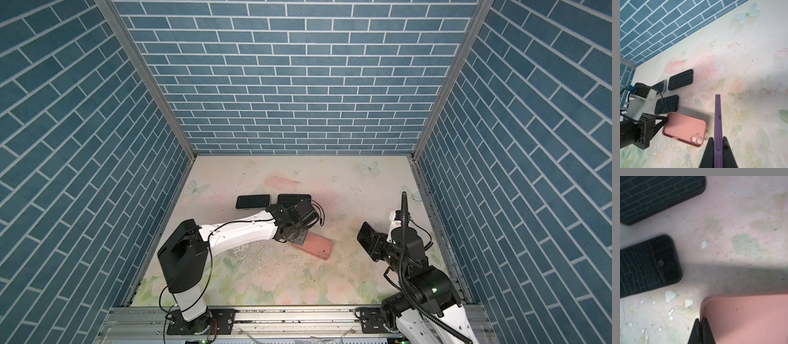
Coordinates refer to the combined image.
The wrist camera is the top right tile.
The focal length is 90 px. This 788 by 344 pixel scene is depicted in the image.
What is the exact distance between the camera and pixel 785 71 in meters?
0.25

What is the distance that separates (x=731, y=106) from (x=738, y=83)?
3.14 inches

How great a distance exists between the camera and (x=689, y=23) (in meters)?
0.60

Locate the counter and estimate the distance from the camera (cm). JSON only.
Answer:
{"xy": [769, 72], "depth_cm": 27.4}

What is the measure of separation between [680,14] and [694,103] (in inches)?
18.68

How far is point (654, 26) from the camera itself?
626mm

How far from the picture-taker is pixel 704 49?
0.48 m

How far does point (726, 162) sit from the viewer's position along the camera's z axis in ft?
0.20

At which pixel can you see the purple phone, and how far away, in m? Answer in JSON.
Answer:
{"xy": [717, 116], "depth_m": 0.094}

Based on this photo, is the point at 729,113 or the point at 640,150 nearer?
the point at 729,113

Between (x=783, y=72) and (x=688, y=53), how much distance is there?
451 millimetres

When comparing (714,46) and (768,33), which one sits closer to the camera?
(768,33)

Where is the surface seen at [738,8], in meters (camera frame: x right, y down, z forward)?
(0.174, -0.351, 0.464)

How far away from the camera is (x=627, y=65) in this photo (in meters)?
0.88

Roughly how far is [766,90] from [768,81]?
3.0cm

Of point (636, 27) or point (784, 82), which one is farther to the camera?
point (636, 27)

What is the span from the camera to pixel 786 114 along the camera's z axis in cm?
21.3

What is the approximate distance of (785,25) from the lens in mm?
302

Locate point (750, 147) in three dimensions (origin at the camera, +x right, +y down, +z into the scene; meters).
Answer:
(0.124, 0.159, 0.231)
